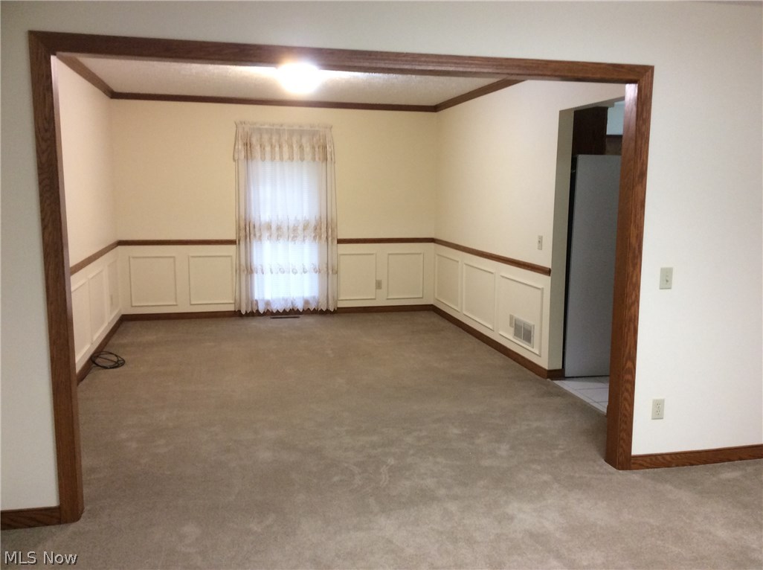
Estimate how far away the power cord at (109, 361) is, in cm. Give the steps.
Endpoints: (89, 360), (125, 360)
Real size ≈ 29.8 cm
Apparent size = 125 - 89 = 36 px
Focal length ≈ 700 px
Distance = focal length × real size / apparent size = 700 × 29.8 / 36 = 579.4 cm
